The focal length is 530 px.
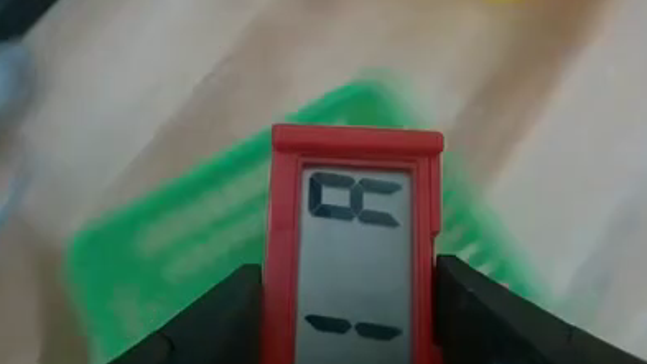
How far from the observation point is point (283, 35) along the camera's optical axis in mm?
249

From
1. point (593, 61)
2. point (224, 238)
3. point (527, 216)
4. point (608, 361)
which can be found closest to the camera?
point (608, 361)

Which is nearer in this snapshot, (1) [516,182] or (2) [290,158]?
(2) [290,158]

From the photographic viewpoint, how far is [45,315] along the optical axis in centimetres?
19.1

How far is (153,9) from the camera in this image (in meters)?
0.260

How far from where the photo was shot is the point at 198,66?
24.6 cm

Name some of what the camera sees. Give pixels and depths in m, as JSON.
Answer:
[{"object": "red rectangle", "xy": [351, 297], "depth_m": 0.094}]

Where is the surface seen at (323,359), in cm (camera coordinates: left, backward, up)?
(0.0, -9.1, -3.0)

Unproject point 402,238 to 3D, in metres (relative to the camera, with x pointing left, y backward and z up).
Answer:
(-0.014, -0.097, -0.010)

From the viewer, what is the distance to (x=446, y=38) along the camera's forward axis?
242 mm

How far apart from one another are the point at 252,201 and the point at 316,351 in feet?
0.295

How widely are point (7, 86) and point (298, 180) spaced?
198 mm

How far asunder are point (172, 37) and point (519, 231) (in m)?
0.178

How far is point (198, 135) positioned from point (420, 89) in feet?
0.325

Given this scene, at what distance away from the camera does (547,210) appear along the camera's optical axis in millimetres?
211

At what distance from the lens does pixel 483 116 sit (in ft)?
0.745

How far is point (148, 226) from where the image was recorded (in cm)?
16.5
